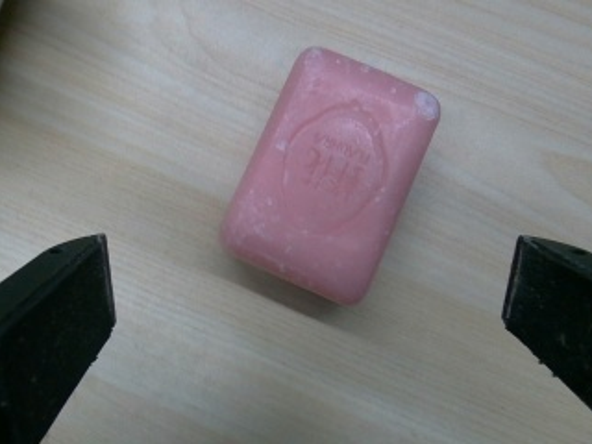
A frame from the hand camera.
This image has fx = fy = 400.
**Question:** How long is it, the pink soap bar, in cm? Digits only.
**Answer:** 7.5

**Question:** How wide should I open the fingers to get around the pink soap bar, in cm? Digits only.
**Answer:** 5.2

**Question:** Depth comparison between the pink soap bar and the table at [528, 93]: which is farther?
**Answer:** table

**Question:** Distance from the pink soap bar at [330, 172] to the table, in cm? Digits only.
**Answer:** 9.6

